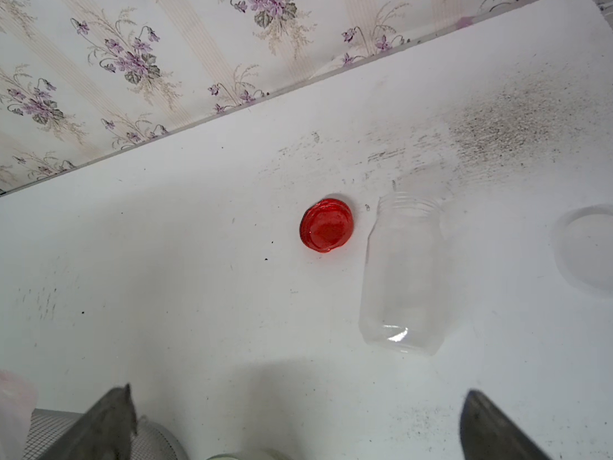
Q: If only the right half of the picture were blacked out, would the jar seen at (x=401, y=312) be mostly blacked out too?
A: yes
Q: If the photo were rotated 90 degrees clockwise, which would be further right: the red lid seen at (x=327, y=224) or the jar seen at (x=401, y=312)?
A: the red lid
